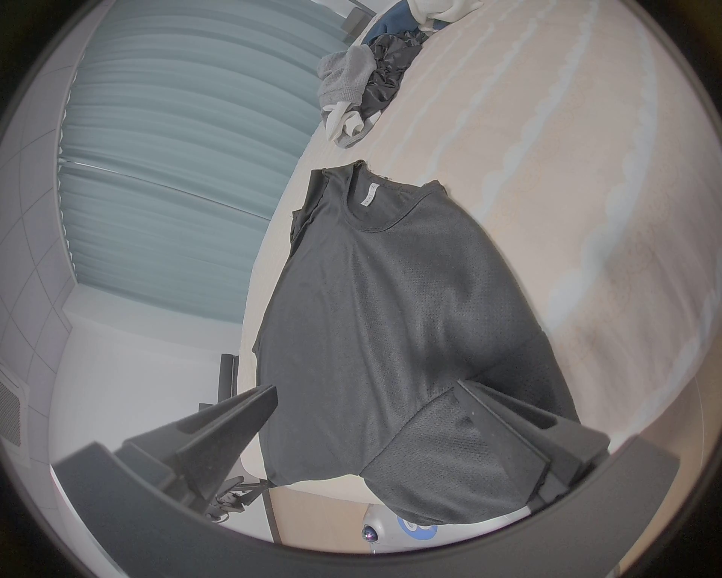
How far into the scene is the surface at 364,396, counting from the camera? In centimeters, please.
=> 15.7 cm.
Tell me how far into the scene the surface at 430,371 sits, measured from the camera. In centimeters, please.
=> 11.3 cm.
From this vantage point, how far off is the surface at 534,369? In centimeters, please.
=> 6.8 cm.
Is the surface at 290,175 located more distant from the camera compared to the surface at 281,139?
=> Yes.
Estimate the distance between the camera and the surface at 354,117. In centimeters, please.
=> 28.0 cm.
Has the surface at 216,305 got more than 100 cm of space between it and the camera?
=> Yes.
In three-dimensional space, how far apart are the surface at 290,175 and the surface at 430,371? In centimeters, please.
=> 169.0 cm.
